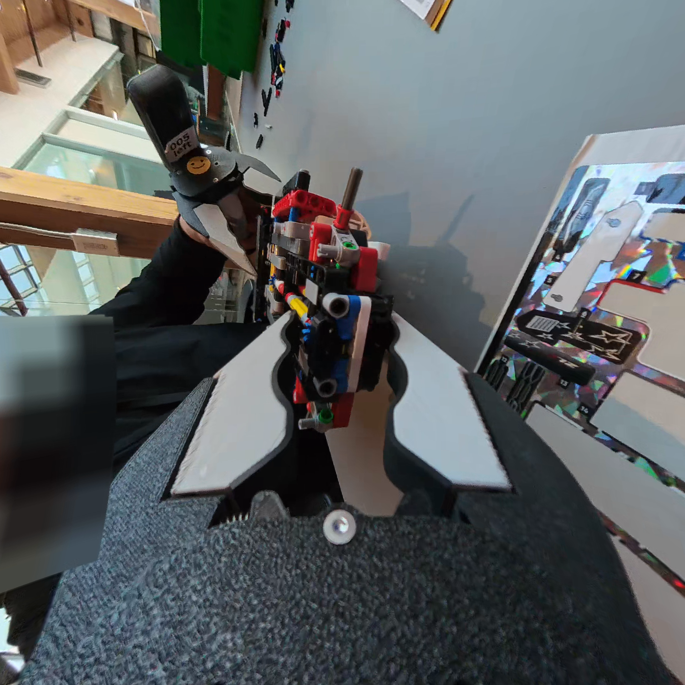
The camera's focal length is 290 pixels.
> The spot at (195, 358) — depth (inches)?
That's 18 inches.
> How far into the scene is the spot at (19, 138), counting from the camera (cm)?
I'd estimate 335 centimetres.
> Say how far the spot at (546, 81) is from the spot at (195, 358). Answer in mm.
About 473 millimetres, straight-line.
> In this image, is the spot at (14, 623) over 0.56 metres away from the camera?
No.
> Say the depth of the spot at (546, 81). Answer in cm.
Depth: 11 centimetres.
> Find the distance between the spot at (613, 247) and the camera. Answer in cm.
The camera is 10 centimetres from the spot at (613, 247).
